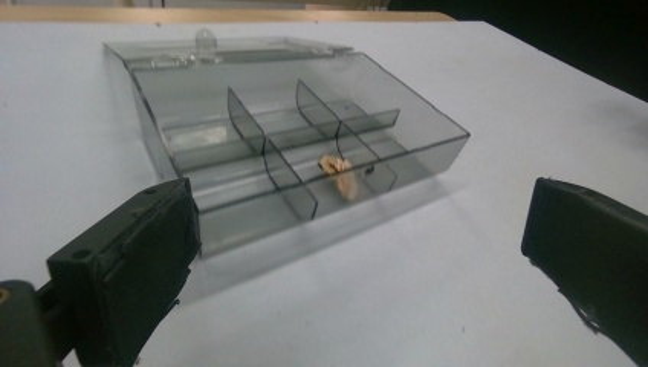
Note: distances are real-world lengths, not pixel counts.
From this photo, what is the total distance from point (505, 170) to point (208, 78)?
0.248 meters

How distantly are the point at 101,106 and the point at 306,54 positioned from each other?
0.155 m

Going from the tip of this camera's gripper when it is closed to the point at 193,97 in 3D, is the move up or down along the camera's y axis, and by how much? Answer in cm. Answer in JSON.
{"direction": "up", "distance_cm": 6.2}

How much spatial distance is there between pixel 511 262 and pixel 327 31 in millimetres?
359

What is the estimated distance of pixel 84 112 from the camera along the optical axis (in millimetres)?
227

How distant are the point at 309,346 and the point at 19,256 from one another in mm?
137

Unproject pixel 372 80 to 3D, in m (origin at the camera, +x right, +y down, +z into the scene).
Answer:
(0.041, -0.088, 0.282)

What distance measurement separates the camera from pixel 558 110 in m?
0.408

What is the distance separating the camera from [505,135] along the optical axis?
0.329 metres

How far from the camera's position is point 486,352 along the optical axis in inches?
6.32

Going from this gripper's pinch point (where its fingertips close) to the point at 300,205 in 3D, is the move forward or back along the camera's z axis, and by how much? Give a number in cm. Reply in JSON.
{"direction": "forward", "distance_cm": 5.4}

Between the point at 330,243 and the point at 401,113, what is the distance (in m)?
0.131

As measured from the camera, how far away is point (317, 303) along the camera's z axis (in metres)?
0.162

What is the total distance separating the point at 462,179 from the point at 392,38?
0.945 feet

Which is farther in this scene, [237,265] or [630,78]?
[630,78]

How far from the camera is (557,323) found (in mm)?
181

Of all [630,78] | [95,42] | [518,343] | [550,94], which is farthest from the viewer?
[630,78]

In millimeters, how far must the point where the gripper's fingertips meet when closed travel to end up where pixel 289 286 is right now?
78

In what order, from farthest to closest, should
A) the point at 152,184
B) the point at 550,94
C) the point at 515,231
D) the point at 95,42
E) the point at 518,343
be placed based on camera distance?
1. the point at 550,94
2. the point at 95,42
3. the point at 515,231
4. the point at 152,184
5. the point at 518,343

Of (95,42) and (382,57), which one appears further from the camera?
(382,57)

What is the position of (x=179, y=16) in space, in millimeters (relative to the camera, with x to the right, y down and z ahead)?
(-183, -212, 417)

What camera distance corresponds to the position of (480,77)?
17.04 inches

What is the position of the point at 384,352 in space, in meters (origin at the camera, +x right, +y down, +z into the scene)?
(0.028, 0.077, 0.152)

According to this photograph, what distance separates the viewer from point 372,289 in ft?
0.569

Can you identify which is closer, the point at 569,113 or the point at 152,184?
the point at 152,184

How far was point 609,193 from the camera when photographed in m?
0.293

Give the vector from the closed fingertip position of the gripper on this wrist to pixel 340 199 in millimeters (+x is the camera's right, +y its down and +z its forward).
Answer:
(-1, 7, 73)
